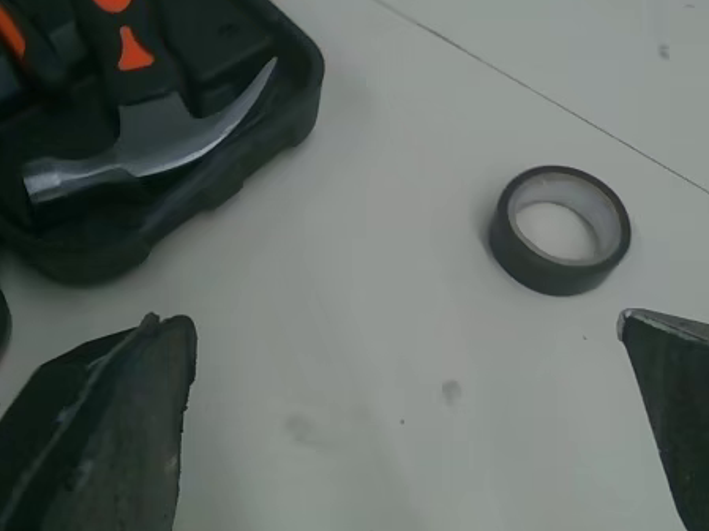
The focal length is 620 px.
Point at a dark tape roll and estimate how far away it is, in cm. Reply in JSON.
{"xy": [572, 188], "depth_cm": 25.3}
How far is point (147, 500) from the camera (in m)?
0.075
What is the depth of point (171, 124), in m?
0.222
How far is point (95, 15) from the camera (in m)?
0.235
